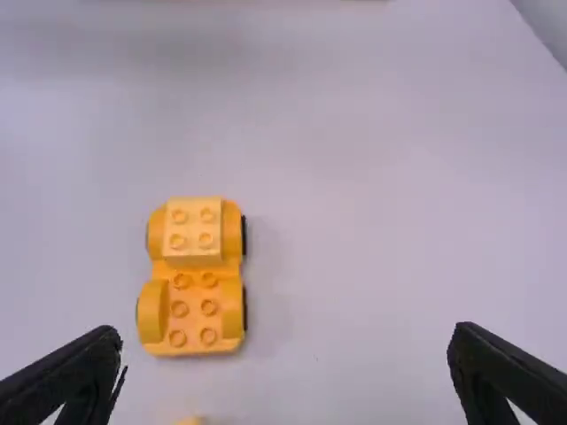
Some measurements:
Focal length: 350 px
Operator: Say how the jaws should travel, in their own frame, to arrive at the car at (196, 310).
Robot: left: 5.0 centimeters, down: 5.9 centimeters and forward: 8.1 centimeters
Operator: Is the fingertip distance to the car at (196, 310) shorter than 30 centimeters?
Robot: yes
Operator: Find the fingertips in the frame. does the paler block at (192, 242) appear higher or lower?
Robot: higher
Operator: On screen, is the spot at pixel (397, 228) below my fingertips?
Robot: no
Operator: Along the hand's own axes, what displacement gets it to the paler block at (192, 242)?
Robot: left: 5.3 centimeters, down: 2.5 centimeters and forward: 9.8 centimeters
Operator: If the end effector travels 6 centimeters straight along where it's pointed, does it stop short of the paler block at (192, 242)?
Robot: yes
